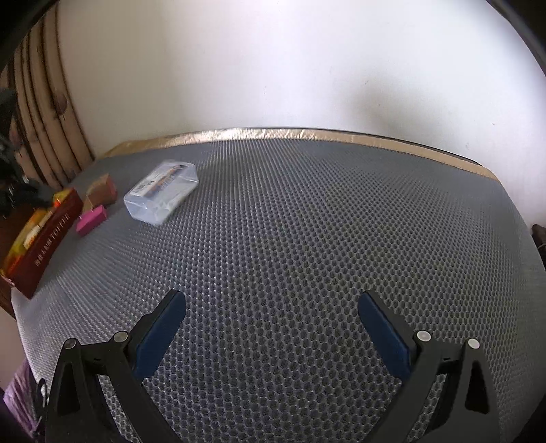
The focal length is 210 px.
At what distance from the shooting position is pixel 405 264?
0.569 feet

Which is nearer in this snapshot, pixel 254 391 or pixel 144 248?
pixel 254 391

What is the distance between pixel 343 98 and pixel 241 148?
220 mm

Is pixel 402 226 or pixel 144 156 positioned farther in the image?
pixel 144 156

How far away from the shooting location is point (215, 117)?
1.449ft

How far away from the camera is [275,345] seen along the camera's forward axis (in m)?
0.14

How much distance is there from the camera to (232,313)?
16.1cm

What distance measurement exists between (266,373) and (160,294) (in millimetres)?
120

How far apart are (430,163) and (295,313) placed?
34.6 centimetres

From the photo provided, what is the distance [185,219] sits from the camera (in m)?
0.24

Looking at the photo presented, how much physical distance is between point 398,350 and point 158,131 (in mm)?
701

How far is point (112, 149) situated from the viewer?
1.864 feet

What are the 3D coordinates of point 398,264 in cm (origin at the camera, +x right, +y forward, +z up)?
(12.3, 17.4, -3.0)

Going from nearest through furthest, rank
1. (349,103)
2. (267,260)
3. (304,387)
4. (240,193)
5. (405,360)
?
(405,360)
(304,387)
(267,260)
(240,193)
(349,103)

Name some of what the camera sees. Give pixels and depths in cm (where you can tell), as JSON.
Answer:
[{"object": "pink box", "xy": [90, 219], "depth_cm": 24.1}, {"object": "gold strip", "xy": [307, 134], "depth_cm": 35.3}, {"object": "white wall", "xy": [273, 68], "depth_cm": 31.9}, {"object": "tan boxes", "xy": [102, 191], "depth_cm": 26.5}, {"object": "dark red toffee box", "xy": [43, 243]}]

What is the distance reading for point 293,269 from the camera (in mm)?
186

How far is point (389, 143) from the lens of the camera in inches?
12.43

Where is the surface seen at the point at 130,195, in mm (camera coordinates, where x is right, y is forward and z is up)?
(-186, 230, 49)
